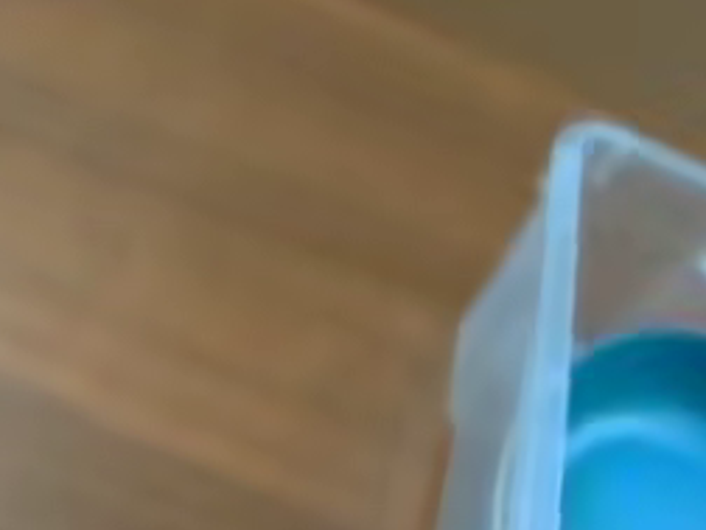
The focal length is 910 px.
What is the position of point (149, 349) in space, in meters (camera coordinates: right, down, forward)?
(-0.094, 0.038, 0.417)

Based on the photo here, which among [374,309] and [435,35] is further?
[435,35]

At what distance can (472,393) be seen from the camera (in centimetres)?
45.2

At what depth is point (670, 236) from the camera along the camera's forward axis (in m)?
0.45

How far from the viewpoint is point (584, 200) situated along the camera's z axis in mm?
437

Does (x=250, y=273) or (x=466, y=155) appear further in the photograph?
(x=466, y=155)

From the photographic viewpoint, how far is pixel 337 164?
53.3cm

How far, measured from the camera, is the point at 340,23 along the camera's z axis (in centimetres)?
61.7

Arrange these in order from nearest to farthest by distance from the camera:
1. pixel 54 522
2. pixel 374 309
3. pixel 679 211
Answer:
1. pixel 54 522
2. pixel 679 211
3. pixel 374 309

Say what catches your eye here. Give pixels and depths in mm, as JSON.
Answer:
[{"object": "blue bowl", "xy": [701, 478], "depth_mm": 451}, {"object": "container", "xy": [519, 441], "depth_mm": 305}]

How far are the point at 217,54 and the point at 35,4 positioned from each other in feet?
0.37

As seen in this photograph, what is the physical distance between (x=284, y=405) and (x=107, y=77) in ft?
0.72

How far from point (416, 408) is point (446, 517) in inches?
2.29

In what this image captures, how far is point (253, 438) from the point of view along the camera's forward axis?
0.41 meters

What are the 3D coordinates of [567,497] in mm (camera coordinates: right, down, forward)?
(94, 102, 416)

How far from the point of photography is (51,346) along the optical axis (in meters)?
0.40

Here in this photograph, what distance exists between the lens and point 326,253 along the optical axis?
1.606 feet
